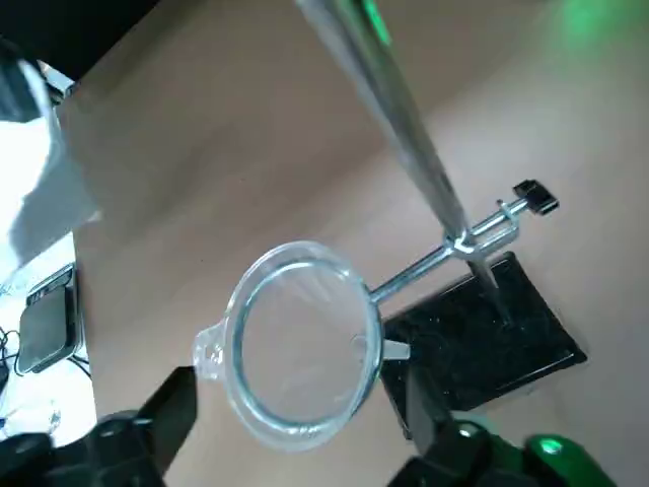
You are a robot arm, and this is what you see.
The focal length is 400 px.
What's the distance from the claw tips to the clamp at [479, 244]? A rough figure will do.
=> about 87mm
